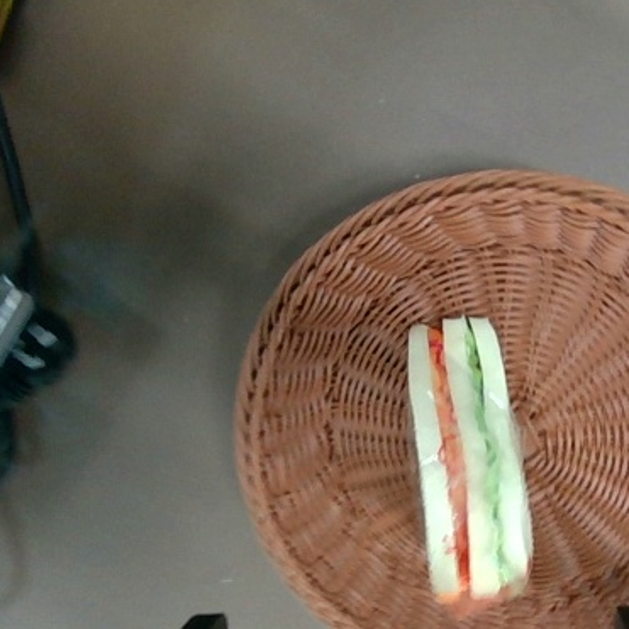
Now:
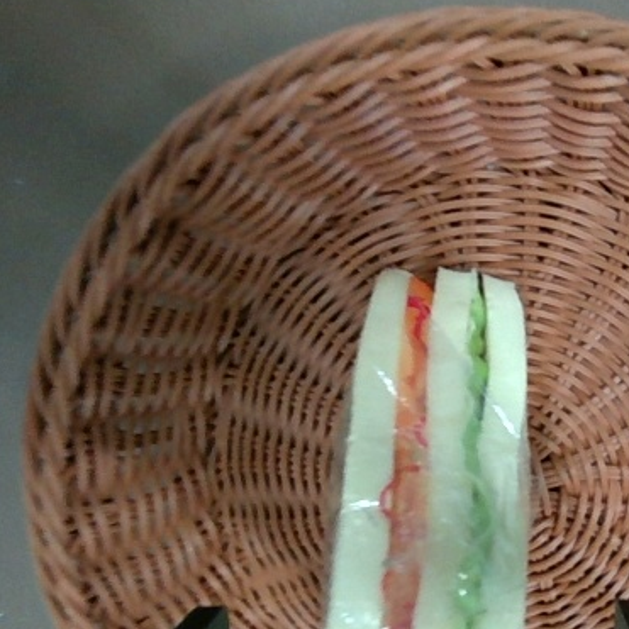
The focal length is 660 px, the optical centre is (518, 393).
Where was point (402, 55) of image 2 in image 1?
[396, 217]
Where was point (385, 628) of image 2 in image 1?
[454, 515]
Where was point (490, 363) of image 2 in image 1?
[482, 369]
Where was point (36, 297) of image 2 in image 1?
[209, 384]
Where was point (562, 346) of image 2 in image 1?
[525, 348]
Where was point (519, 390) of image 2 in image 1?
[502, 380]
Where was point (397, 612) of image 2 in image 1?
[459, 507]
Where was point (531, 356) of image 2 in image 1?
[508, 358]
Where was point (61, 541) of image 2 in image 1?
[270, 519]
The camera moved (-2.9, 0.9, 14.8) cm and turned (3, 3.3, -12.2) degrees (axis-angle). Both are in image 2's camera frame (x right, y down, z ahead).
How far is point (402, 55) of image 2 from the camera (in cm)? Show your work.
Same point in image 1: (396, 217)
Lens distortion: small
With the camera's turn undone = (396, 217) rotated by (-3, -3.3, 12.2) degrees = (395, 226)
Parallax in y = 226 - 55 = 171 px
Pixels from centre = 226 - 393 = -167 px
Depth = (focal length × move down - pixels from centre × move ahead) / parallax = (660 × 0.9 - (-167) × 14.8) / 171 = (594 - (-2471.6)) / 171 = 3065.6 / 171 = 17.9 cm
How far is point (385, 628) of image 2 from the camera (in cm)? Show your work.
Same point in image 1: (454, 515)
Lens distortion: small
With the camera's turn undone = (454, 515) rotated by (-3, -3.3, 12.2) degrees = (386, 531)
Parallax in y = 531 - 628 = -97 px
Pixels from centre = 531 - 393 = 138 px
Depth = (focal length × move down - pixels from centre × move ahead) / parallax = (660 × 0.9 - 138 × 14.8) / (-97) = (594 - 2042.4) / (-97) = -1448.4 / (-97) = 14.9 cm
